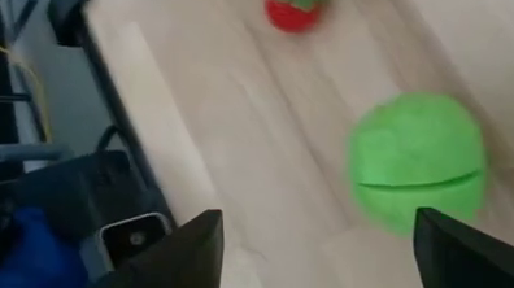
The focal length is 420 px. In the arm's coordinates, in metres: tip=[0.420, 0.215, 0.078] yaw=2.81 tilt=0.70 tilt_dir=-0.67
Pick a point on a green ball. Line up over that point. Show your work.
Green ball: pixel (418, 162)
Spot straight below the gripper: (381, 196)
Offset right in the image ~ 0.011 m
Offset up in the image ~ 0.012 m
Image right, in the arm's axes = (cos(yaw), sin(yaw)) = (cos(2.81), sin(2.81)) = (-0.946, 0.326)
Image up, in the arm's axes = (-sin(yaw), cos(yaw)) = (-0.326, -0.946)
Move = offset right * image right + offset up * image up = 0.011 * (-0.946, 0.326) + 0.012 * (-0.326, -0.946) = (-0.014, -0.008) m
New position = tip + move = (0.420, 0.215) + (-0.014, -0.008) = (0.406, 0.207) m
Length of the move = sqrt((-0.014)**2 + (-0.008)**2) = 0.016 m
Lined up before the move (within 0.02 m)? 0.016 < 0.02, so yes
